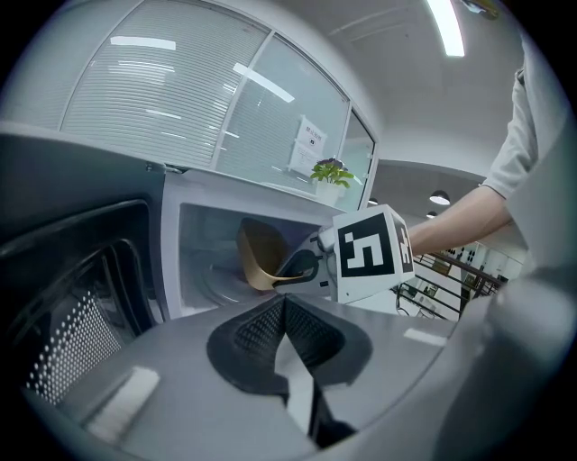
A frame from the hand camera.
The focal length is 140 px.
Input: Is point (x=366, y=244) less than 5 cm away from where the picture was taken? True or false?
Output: false
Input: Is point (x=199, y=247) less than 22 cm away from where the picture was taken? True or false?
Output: false
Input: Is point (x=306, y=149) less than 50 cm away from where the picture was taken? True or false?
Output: false
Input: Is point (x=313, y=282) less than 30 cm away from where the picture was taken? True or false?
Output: true
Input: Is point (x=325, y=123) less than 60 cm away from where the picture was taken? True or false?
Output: false
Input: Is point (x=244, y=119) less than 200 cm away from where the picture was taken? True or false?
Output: true
